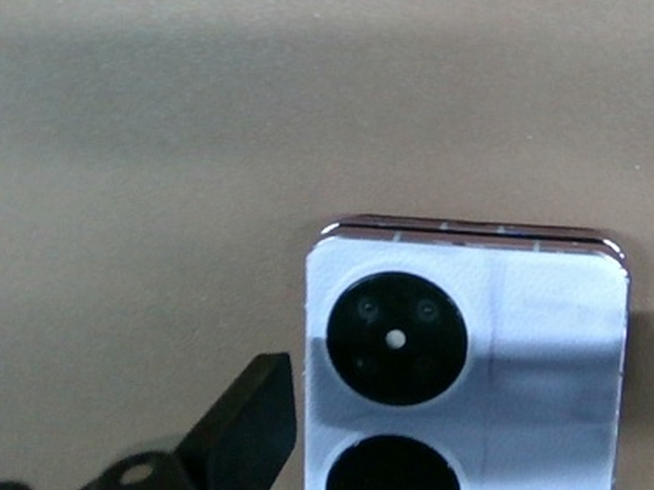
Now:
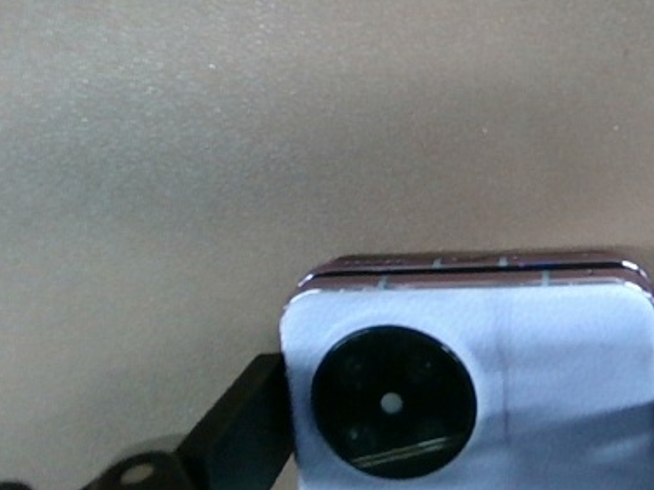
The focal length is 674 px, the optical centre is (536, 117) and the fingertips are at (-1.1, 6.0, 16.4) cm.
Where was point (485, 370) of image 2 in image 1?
[478, 319]
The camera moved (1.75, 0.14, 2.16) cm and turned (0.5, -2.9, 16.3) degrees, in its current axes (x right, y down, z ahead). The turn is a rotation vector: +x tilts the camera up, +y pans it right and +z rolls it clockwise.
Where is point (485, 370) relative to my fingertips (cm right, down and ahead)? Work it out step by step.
Same point in image 1: (478, 319)
Lens distortion: small
With the camera's turn undone = (478, 319) rotated by (-0.5, 2.9, -16.3) degrees = (572, 329)
Shift in x = 572 - 485 = 87 px
Pixels from centre = 572 - 536 = 36 px
Depth = (focal length * move right - pixels from centre * move ahead) / shift = (674 * 1.75 - 36 * 2.16) / 87 = (1179.5 - 77.76) / 87 = 1101.74 / 87 = 12.7 cm
Right of the camera = (x - centre x) * depth / focal length = (485 - 536) * 12.7 / 674 = -1.0 cm
Down from the camera = (y - centre y) * depth / focal length = (370 - 117) * 12.7 / 674 = 4.8 cm
From the fingertips = (right, down, depth) - fingertips = (-1.0, 4.8, 12.7) - (-1.1, 6.0, 16.4) = (0.1, -1.2, -3.7) cm
Is that point where the fingertips would close? maybe
